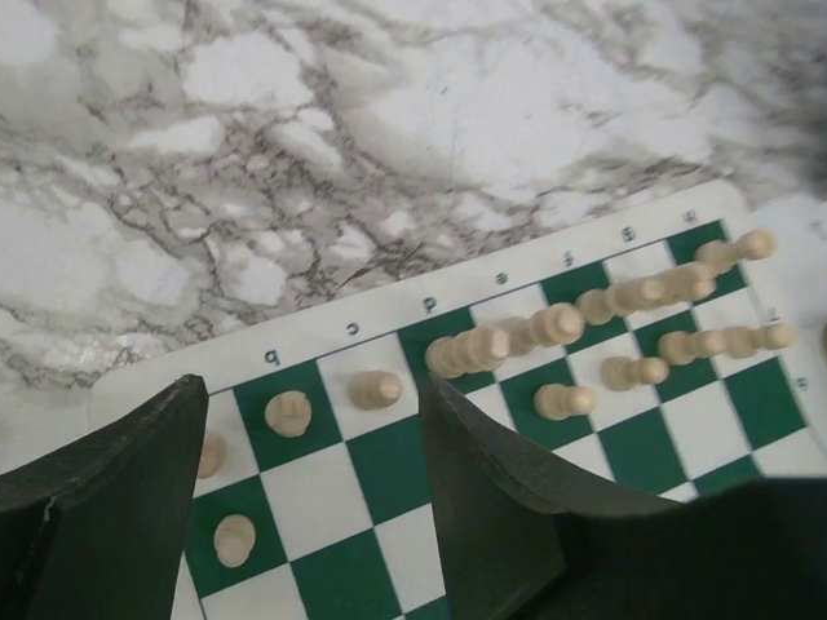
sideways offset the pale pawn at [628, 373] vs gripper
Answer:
right: 0.14 m
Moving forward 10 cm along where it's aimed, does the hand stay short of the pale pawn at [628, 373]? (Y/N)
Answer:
N
